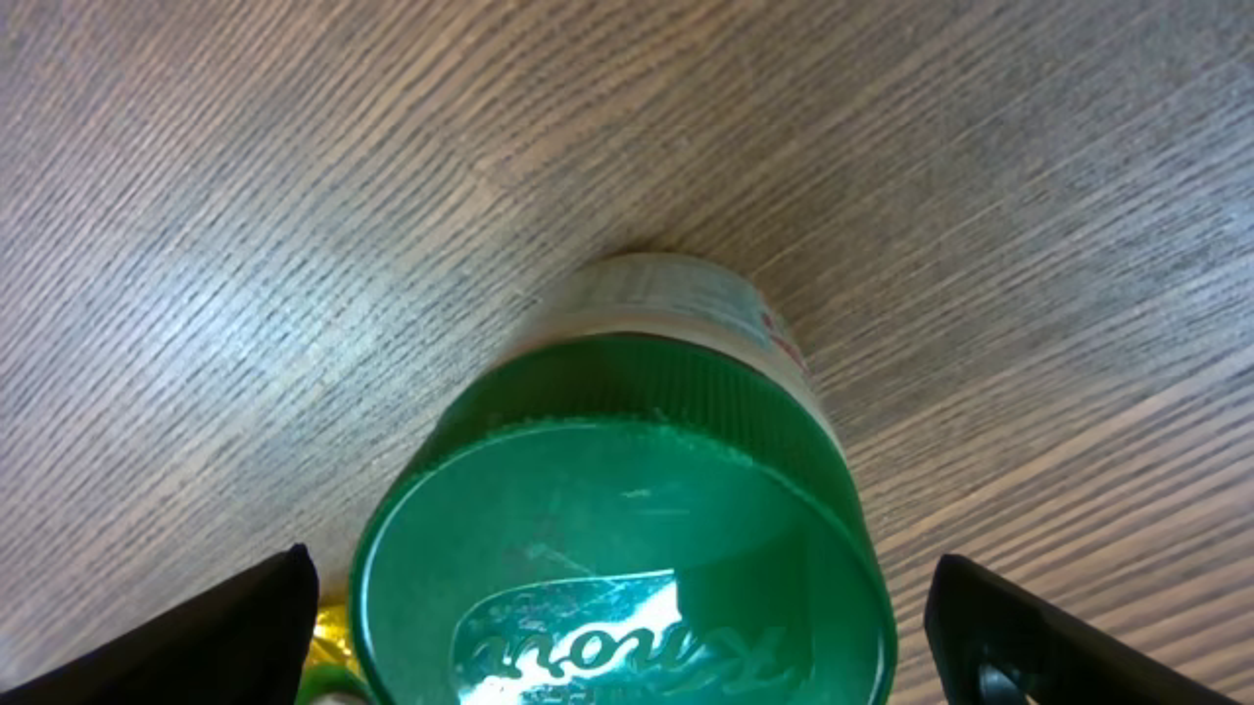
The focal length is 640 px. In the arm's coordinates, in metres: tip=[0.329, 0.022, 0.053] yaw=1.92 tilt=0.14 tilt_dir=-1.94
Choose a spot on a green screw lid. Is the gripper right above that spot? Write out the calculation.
Green screw lid: at (616, 557)
Where the gripper would land: (619, 584)
Gap right in the image ~ 0.002 m
Gap up in the image ~ 0.020 m
Image right, in the arm's axes = (cos(yaw), sin(yaw)) = (cos(1.92), sin(1.92)) = (-0.342, 0.940)
Image up, in the arm's axes = (-sin(yaw), cos(yaw)) = (-0.940, -0.342)
Move = gap right * image right + gap up * image up = 0.002 * (-0.342, 0.940) + 0.020 * (-0.940, -0.342) = (-0.019, -0.005) m
Target = tip + move = (0.329, 0.022) + (-0.019, -0.005) = (0.310, 0.017) m
Distance to move = sqrt((-0.019)**2 + (-0.005)**2) = 0.01965 m
Lined up (within 0.02 m)? 0.01965 < 0.02, so yes
